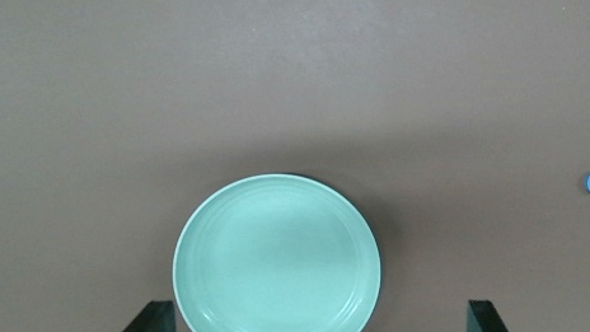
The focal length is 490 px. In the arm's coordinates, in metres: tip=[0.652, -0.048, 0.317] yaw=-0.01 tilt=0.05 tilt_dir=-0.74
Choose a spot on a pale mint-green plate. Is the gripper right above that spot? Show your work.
Pale mint-green plate: pixel (277, 269)
Going straight down, the gripper lands at: (330, 147)
Gap right in the image ≈ -0.055 m
Gap up in the image ≈ -0.121 m
Image right, in the arm's axes = (cos(yaw), sin(yaw)) = (cos(-0.01), sin(-0.01)) = (1.000, -0.010)
Image up, in the arm's axes = (-sin(yaw), cos(yaw)) = (0.010, 1.000)
Move = gap right × image right + gap up × image up = -0.055 × (1.000, -0.010) + (-0.121) × (0.010, 1.000) = (-0.056, -0.120) m
New position = tip + move = (0.652, -0.048) + (-0.056, -0.120) = (0.596, -0.168) m
Length of the move = √((-0.056)² + (-0.120)²) = 0.132 m
Lined up (within 0.02 m)? 0.132 ≥ 0.02, so no
